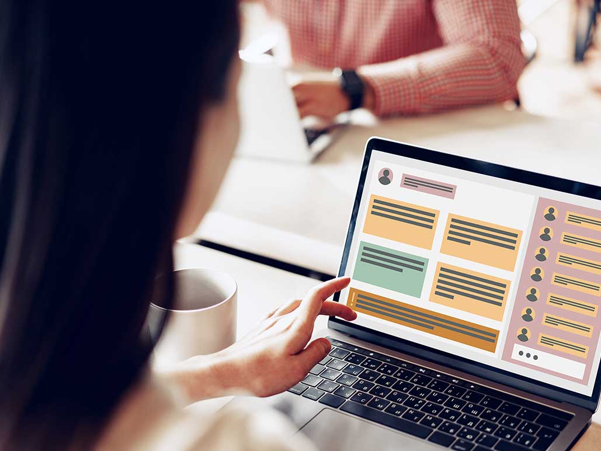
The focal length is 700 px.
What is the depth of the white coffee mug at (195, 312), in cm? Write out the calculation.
Opposite edges: (187, 267), (187, 359)
Actual size ≈ 10.3 cm
Size in pixels = 359 − 267 = 92 px
Distance from the camera = focal length × actual size / size in pixels = 700 × 10.3 / 92 = 78.4 cm
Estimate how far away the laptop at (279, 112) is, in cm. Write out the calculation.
Opposite edges: (265, 55), (265, 160)
Actual size ≈ 17.9 cm
Size in pixels = 160 − 55 = 105 px
Distance from the camera = focal length × actual size / size in pixels = 700 × 17.9 / 105 = 119.3 cm
